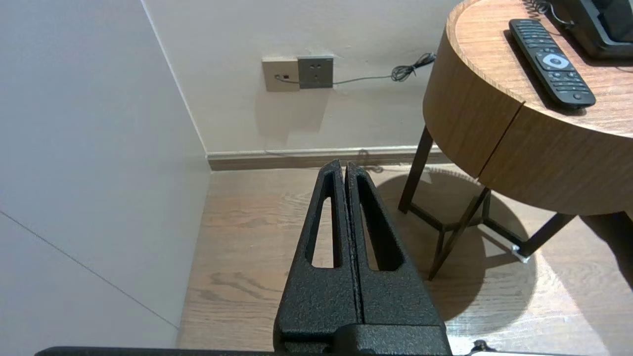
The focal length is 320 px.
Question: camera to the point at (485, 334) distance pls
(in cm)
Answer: roughly 78.1 cm

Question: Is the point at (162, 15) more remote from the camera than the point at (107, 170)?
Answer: yes

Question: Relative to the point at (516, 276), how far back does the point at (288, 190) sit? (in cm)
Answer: roughly 20.2 cm

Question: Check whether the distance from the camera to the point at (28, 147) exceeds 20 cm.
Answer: yes

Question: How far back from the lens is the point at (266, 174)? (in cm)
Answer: roughly 111.4 cm

